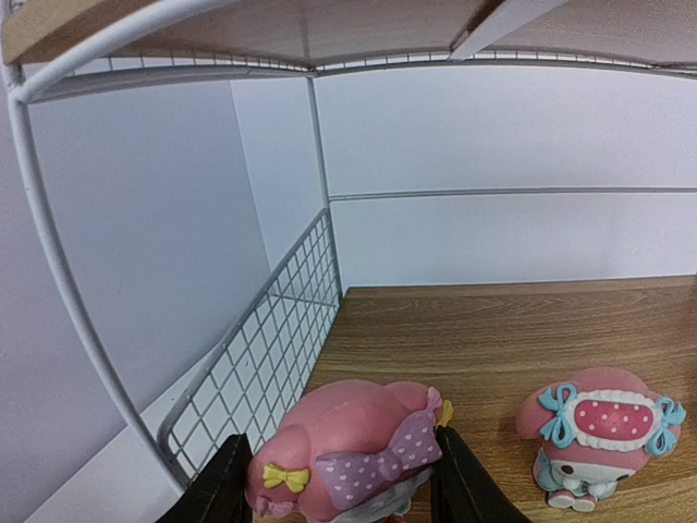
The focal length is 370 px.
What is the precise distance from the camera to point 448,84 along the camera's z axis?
1.573 ft

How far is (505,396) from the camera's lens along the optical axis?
0.161m

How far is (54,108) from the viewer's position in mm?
357

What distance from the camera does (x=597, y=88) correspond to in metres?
0.387

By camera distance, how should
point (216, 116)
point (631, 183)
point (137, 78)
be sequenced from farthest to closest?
point (216, 116) > point (631, 183) > point (137, 78)

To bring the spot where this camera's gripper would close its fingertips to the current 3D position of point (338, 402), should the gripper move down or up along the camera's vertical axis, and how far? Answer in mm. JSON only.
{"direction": "up", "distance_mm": 19}

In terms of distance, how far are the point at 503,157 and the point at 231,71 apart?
46.9cm

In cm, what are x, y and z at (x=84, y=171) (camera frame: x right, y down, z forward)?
(-34.6, -12.2, 41.4)

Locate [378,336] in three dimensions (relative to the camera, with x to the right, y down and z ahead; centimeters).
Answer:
(2.3, 4.5, 22.3)

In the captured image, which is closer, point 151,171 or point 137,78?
point 137,78

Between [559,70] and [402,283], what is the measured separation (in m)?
0.442

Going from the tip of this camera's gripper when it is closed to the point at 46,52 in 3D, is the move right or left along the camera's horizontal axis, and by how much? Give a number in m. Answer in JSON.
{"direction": "left", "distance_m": 0.050}

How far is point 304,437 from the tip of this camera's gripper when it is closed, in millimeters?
20

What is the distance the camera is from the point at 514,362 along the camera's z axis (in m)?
0.180

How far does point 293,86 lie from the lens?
58.7cm

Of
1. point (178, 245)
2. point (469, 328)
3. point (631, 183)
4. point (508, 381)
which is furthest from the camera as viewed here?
point (178, 245)

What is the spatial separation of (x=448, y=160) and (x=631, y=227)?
301 millimetres

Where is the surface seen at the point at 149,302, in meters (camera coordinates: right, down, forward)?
(-0.302, 0.063, 0.537)

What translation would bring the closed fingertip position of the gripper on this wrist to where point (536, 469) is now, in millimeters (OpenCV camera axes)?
(78, 29, 25)

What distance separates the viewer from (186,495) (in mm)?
62

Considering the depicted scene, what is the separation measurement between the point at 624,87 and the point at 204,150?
0.670m

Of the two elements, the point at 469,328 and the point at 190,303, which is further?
the point at 190,303

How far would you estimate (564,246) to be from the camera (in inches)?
19.75

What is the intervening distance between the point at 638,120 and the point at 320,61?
466mm

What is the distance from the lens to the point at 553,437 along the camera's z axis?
8.9 cm

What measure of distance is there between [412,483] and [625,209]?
0.545 meters

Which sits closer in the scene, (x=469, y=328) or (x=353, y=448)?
(x=353, y=448)
